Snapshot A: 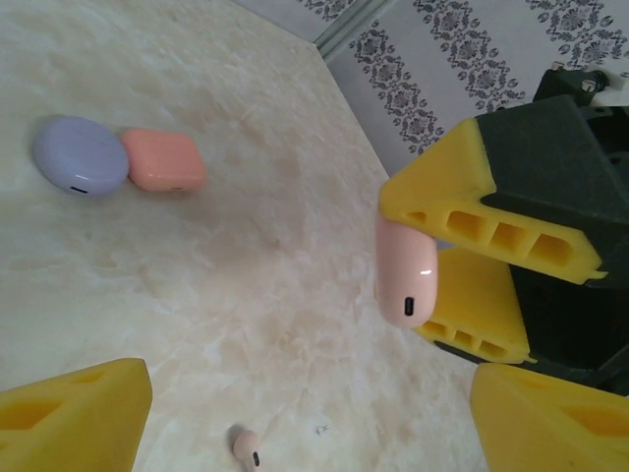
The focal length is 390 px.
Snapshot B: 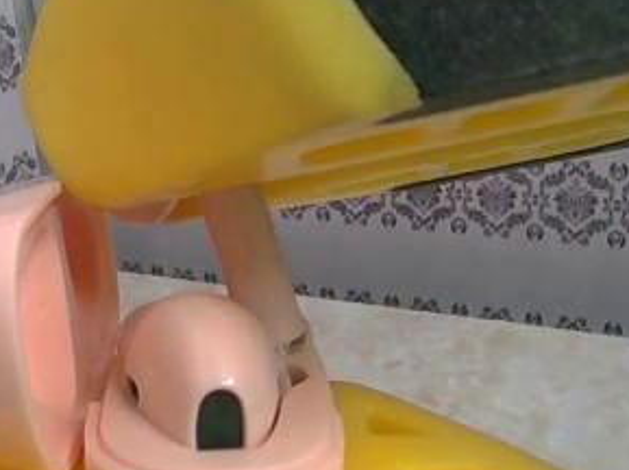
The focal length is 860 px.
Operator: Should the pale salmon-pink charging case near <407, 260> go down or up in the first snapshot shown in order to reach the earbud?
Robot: down
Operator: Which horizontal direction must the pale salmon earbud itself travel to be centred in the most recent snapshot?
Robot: right
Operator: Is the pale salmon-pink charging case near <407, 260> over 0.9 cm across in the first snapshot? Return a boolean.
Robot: true
